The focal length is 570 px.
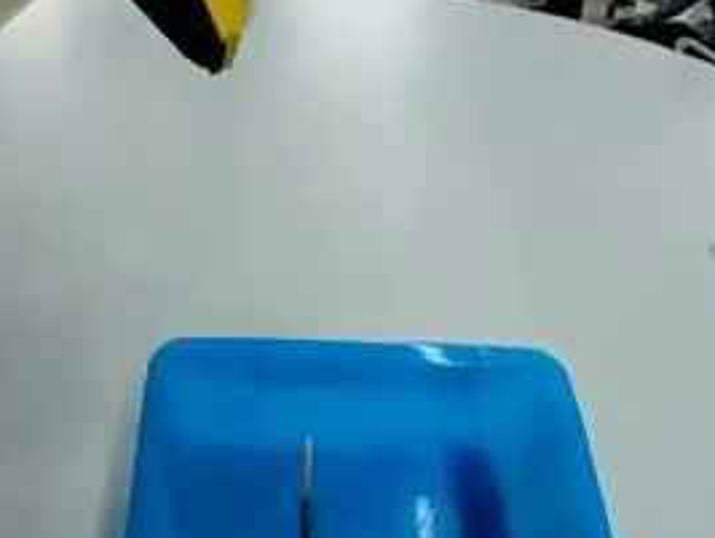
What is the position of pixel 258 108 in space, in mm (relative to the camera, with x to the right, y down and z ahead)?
(-64, -107, 361)

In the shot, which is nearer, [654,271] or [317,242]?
[317,242]

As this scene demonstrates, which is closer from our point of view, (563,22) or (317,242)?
(317,242)

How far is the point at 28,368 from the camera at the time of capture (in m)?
0.20

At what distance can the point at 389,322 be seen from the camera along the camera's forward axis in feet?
0.79

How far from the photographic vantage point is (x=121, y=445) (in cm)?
18.0

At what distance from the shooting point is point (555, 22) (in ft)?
2.08

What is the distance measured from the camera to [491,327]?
0.25 m

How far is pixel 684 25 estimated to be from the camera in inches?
67.60

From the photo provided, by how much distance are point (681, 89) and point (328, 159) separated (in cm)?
48.4

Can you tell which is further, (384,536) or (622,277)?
(622,277)

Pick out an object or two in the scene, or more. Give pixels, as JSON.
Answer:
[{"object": "tweezers", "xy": [306, 525]}]

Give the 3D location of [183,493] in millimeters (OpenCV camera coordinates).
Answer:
(-56, 73, 167)

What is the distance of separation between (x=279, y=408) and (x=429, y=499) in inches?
2.43

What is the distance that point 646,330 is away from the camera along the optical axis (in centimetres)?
26.0

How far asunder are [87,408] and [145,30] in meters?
0.39

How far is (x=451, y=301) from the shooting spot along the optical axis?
25.5cm

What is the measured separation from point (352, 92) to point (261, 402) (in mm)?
284
